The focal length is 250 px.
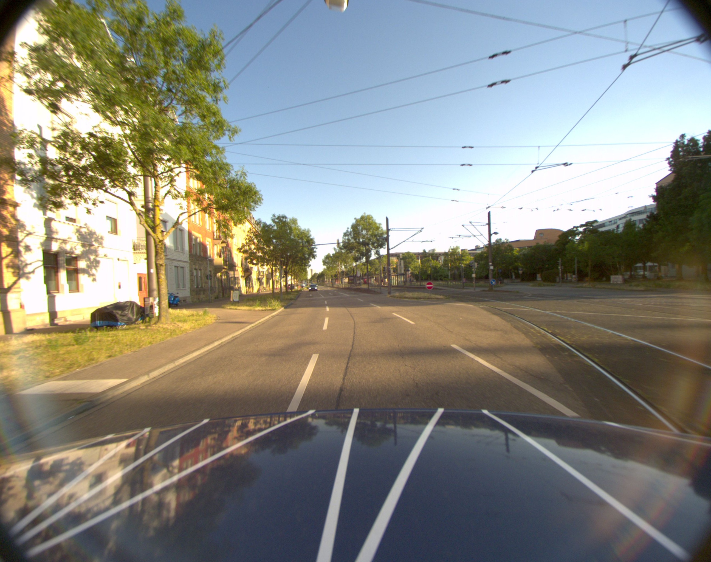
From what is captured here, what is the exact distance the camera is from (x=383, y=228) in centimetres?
3479

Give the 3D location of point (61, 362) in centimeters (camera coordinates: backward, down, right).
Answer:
(-573, 179, -678)

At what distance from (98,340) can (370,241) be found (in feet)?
97.1

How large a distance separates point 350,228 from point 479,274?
40.3m

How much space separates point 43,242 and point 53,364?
9.81 metres

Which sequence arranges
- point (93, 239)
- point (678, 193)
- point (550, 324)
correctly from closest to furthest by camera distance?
point (550, 324) < point (93, 239) < point (678, 193)

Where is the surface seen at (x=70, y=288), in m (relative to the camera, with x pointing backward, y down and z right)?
(-12.70, 0.24, -14.59)

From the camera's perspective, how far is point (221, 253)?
3475 centimetres

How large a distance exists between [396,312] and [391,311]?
629 mm

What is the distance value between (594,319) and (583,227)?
148ft

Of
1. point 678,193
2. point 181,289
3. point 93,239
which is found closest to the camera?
point 93,239

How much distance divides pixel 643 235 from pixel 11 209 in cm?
5205

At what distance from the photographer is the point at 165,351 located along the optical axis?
6685mm

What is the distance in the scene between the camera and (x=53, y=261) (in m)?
11.9

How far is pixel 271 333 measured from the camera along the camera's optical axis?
901cm

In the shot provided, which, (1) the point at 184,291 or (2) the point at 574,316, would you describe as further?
(1) the point at 184,291

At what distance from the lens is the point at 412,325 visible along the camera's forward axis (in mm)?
8758

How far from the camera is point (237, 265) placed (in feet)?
138

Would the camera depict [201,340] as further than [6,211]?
No

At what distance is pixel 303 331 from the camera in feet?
29.7

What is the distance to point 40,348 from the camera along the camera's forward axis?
7304 millimetres

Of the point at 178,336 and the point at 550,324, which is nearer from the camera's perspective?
the point at 550,324

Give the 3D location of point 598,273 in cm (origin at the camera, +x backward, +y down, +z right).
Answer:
(-3594, -146, 3481)
